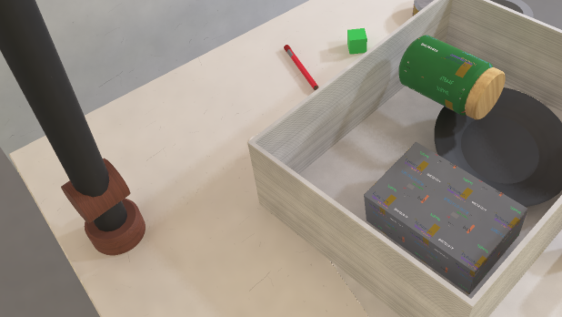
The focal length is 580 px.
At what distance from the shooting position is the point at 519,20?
0.777m

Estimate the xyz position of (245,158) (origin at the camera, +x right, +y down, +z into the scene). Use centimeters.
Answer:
(-5.1, -0.1, 81.3)

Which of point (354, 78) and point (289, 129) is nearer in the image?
point (289, 129)

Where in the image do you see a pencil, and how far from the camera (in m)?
(301,67), 0.914 m

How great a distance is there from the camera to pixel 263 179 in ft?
2.288

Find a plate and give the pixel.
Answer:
(510, 148)

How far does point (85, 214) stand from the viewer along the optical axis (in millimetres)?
649

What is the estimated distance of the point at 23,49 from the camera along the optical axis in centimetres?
46.3

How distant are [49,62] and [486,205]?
46.8 cm

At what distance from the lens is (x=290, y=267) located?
27.24 inches

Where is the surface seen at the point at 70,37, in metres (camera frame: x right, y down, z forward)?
(-0.340, -0.194, 0.937)

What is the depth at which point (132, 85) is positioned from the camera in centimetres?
106.6

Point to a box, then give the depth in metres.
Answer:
(444, 216), 0.639 metres

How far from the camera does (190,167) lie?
0.810 m

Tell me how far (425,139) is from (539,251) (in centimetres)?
21.9

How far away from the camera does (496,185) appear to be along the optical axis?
0.712m

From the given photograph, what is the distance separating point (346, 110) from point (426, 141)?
122 mm

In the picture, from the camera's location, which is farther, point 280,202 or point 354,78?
point 354,78

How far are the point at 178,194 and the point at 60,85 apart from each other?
11.67 inches
